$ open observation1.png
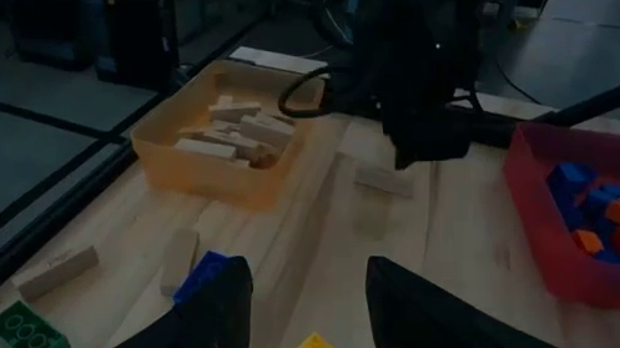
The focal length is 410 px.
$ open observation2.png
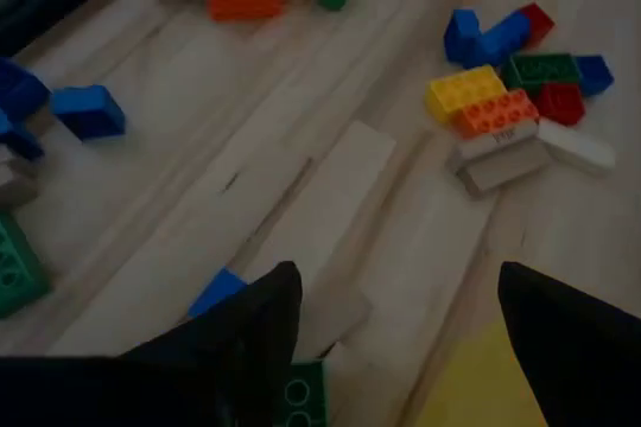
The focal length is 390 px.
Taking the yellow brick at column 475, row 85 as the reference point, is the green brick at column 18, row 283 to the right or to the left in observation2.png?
left
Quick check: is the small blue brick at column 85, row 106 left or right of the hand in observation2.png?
left
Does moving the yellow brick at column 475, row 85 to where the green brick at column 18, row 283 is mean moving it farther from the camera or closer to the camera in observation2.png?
closer
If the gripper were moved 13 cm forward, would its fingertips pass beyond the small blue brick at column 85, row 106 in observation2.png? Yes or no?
no
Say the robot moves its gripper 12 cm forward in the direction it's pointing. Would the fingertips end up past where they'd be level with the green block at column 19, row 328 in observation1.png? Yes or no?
no
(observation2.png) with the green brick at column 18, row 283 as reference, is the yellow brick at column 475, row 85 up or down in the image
up
